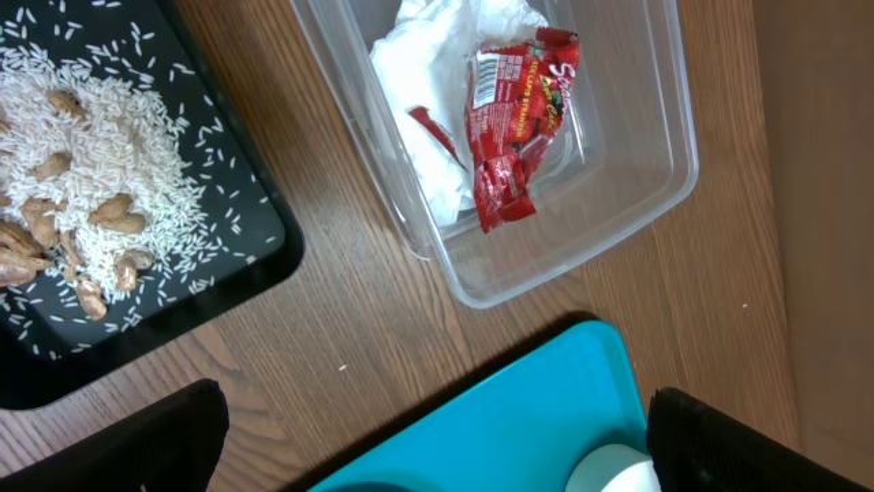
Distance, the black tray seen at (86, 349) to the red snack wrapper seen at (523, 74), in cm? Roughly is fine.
Approx. 32 cm.
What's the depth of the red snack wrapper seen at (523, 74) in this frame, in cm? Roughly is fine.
Approx. 27 cm.
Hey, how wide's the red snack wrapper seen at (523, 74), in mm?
Approx. 60 mm.
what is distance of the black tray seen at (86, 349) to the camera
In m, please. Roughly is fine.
Approx. 0.27 m.
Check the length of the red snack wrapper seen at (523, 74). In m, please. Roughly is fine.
Approx. 0.11 m.
